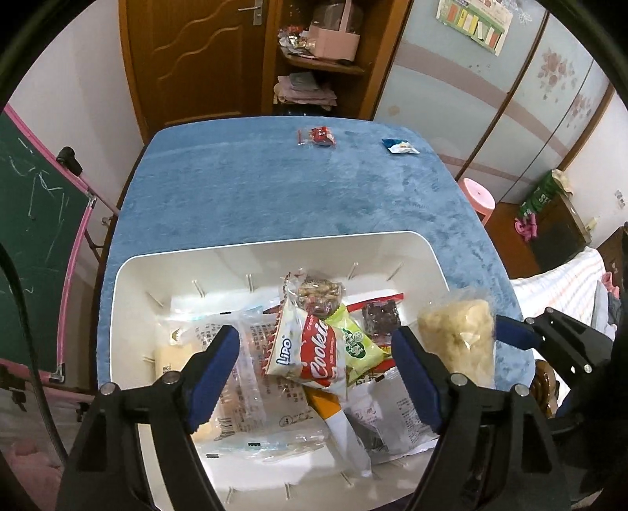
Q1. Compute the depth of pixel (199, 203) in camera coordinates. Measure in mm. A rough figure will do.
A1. 317 mm

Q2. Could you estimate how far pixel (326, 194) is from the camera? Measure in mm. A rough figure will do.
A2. 357 mm

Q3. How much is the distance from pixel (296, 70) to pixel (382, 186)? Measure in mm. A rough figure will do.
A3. 1228 mm

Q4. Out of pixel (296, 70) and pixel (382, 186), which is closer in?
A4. pixel (382, 186)

